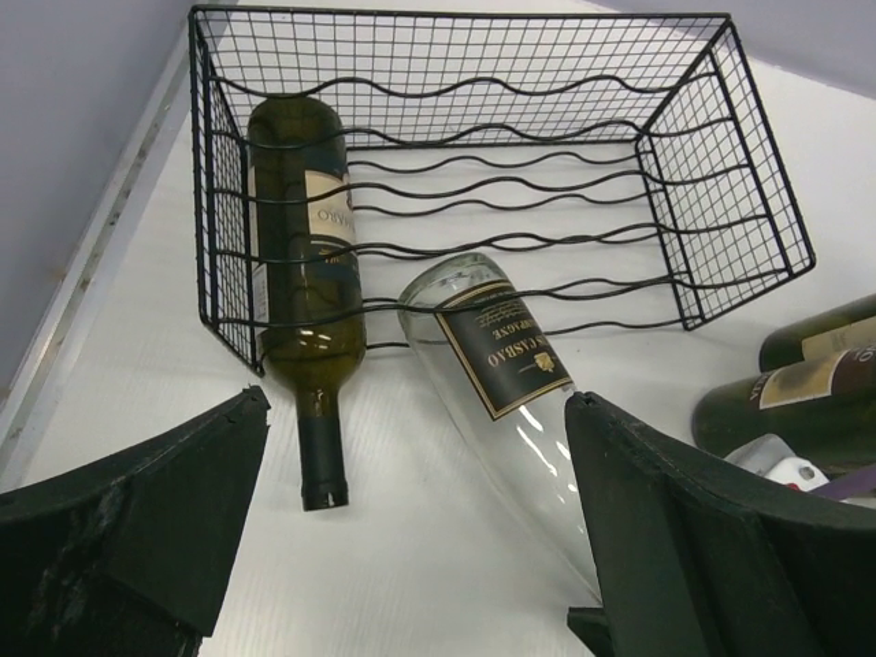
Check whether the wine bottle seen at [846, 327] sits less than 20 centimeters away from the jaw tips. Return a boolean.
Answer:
false
